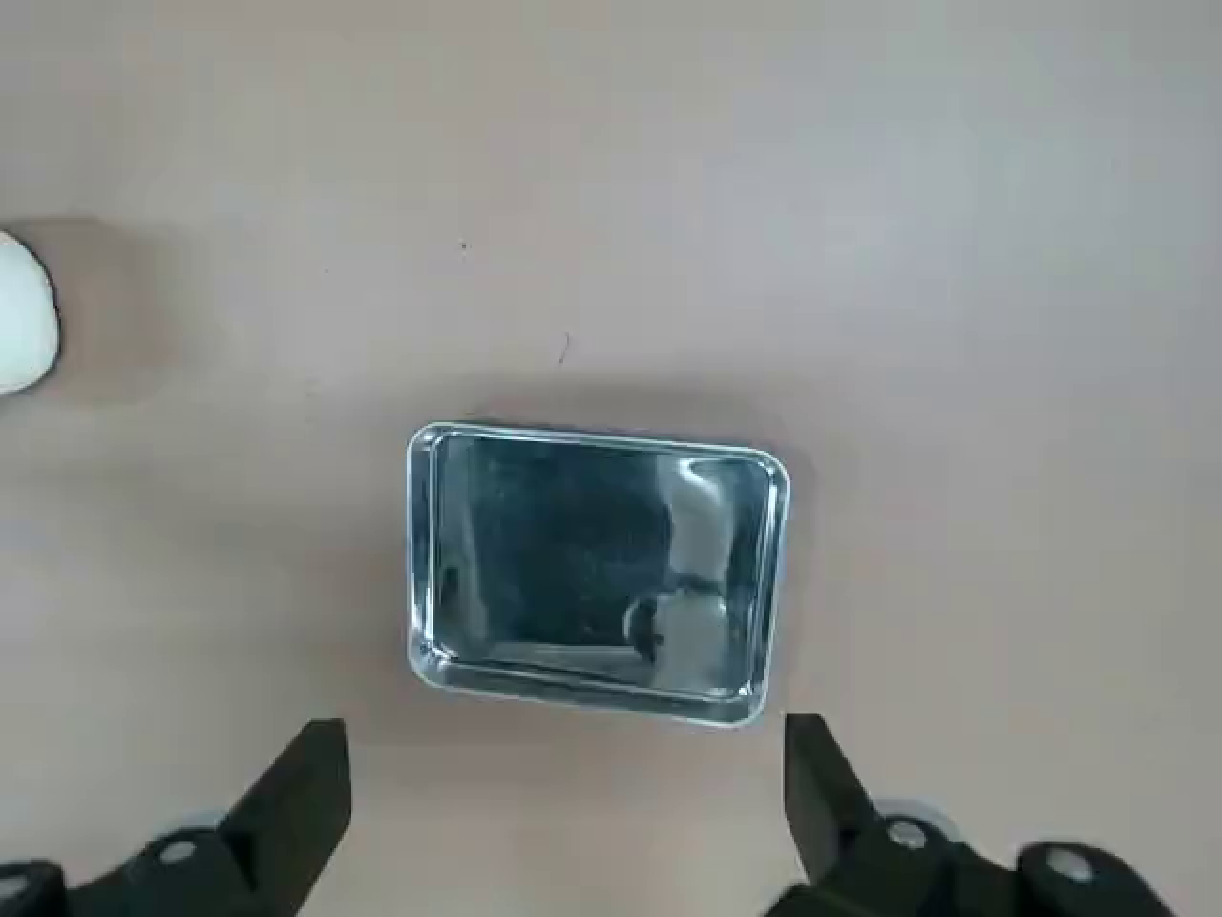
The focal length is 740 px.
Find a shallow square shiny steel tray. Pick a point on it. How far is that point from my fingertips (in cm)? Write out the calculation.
Where the fingertips would meet: pixel (573, 720), depth ≈ 15.6 cm
Shallow square shiny steel tray: pixel (594, 568), depth ≈ 53.6 cm
Ahead = object depth − fingertip depth = 53.6 − 15.6 = 38.0 cm
Right of the fingertips ≈ -0.5 cm
Down from the fingertips ≈ 2.3 cm
Total distance = √(ahead² + right² + down²) = √(38.0² + (-0.5)² + 2.3²) = 38.1 cm
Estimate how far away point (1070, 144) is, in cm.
43.3
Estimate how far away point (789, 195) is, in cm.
46.3
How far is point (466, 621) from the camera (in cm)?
56.2
